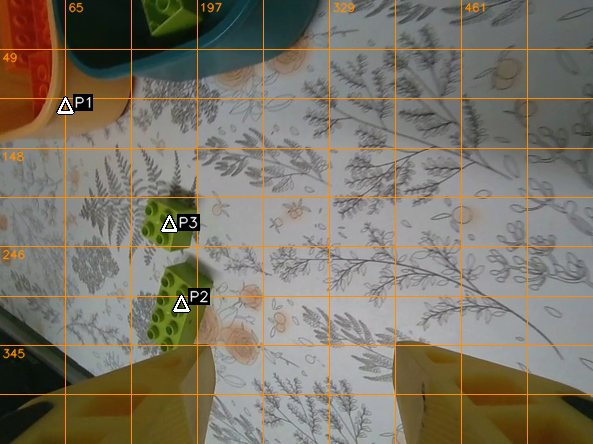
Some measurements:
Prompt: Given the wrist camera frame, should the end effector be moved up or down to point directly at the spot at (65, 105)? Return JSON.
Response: {"answer": "up"}

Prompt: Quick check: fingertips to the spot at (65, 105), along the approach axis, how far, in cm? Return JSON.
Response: {"answer_cm": 18.6}

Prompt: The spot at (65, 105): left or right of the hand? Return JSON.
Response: {"answer": "left"}

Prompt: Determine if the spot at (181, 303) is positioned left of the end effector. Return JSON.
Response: {"answer": true}

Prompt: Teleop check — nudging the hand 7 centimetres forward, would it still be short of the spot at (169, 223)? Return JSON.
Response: {"answer": true}

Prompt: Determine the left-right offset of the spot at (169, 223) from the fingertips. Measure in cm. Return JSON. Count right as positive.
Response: {"right_cm": -9.1}

